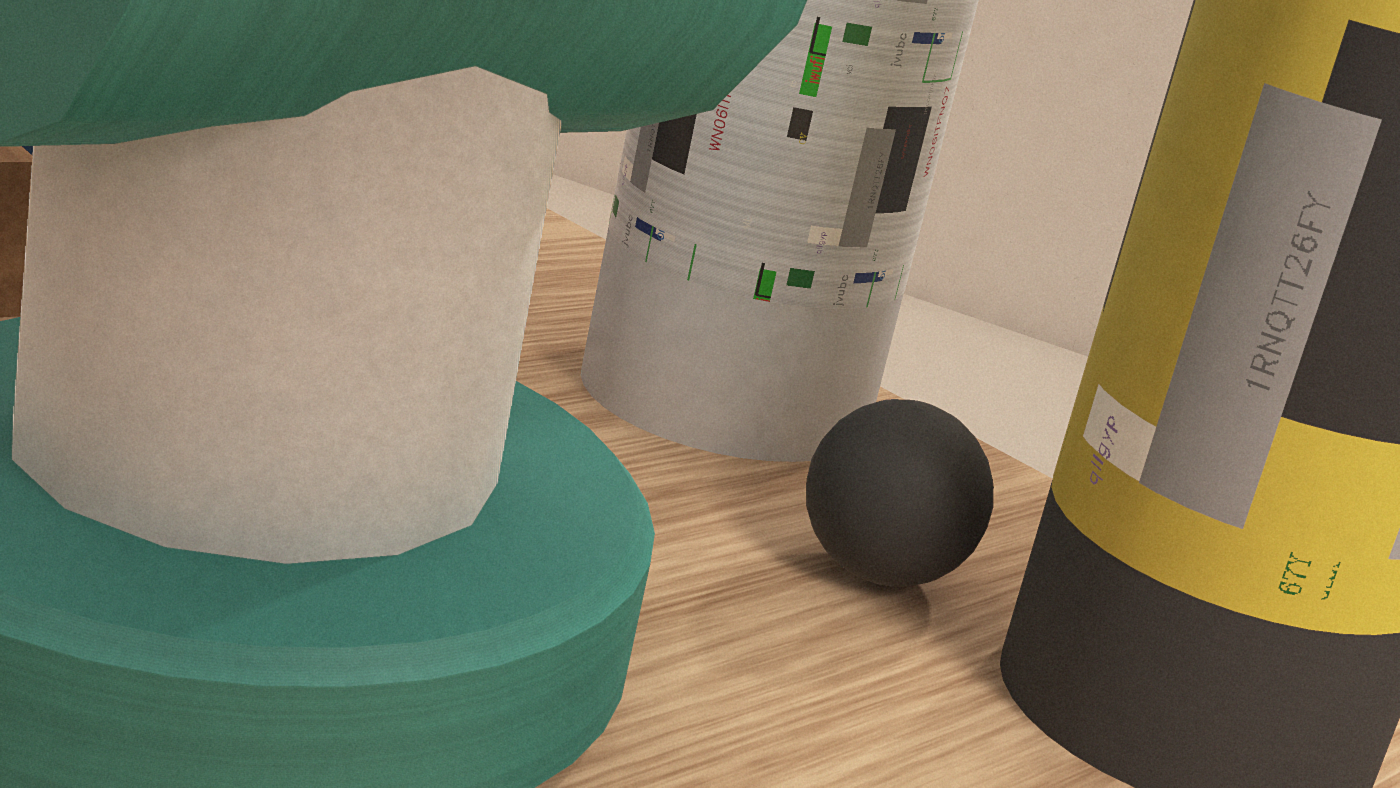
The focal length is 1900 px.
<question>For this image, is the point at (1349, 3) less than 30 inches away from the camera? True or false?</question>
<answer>true</answer>
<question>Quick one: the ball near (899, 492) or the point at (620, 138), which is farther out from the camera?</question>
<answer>the point at (620, 138)</answer>
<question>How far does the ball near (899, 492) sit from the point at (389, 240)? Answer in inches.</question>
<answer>5.7 inches</answer>
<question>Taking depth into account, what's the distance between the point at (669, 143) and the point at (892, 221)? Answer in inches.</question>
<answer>2.2 inches</answer>
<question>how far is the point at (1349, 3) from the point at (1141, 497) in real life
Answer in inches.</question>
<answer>3.6 inches</answer>
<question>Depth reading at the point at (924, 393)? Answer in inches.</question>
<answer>121.2 inches</answer>
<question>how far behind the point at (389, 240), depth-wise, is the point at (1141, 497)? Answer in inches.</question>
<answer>2.4 inches</answer>
